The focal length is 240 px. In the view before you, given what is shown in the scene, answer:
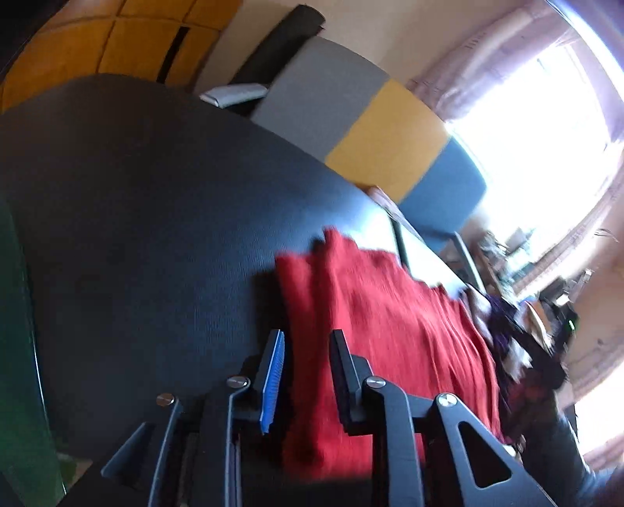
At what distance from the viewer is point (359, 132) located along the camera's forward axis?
87.4cm

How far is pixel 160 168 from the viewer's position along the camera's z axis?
22.7cm

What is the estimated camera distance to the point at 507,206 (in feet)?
3.982

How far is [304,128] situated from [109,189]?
892 mm

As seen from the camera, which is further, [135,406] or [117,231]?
[117,231]

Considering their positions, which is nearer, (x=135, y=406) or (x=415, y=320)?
(x=135, y=406)

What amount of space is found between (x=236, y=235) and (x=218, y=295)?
2.94 inches

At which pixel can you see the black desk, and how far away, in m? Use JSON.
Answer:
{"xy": [156, 214], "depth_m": 0.194}

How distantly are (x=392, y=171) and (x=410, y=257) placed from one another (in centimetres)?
65.4

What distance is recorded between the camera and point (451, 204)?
1.011 m

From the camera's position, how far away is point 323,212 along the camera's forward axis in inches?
14.37

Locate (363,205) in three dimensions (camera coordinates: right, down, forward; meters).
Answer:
(0.117, -0.136, 0.483)

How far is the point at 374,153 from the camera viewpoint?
920 millimetres

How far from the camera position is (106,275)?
13.8 cm

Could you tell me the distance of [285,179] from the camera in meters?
0.359

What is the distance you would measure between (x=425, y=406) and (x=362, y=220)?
0.396 metres

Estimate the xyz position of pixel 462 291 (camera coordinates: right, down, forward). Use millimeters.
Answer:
(428, 59, 565)
